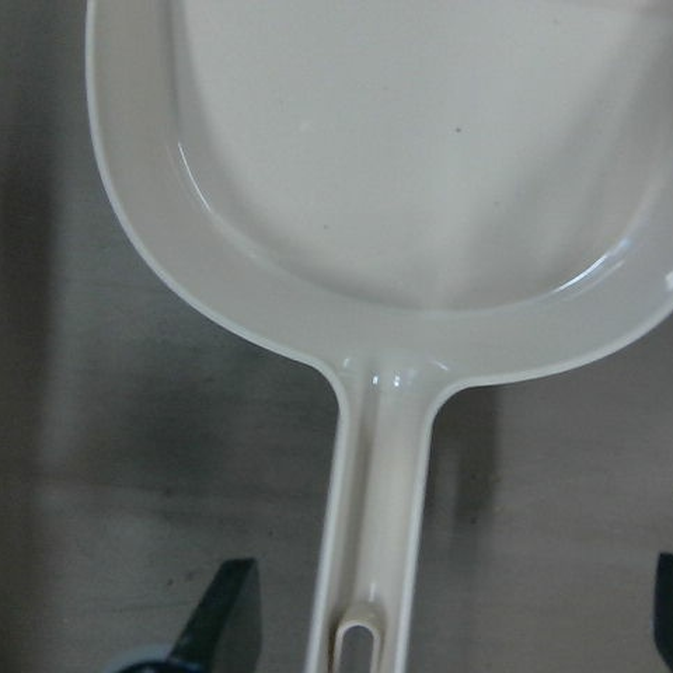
Find: distance between gripper tips and the handle seen at [389, 405]. Answer in mm. Digits only. 67
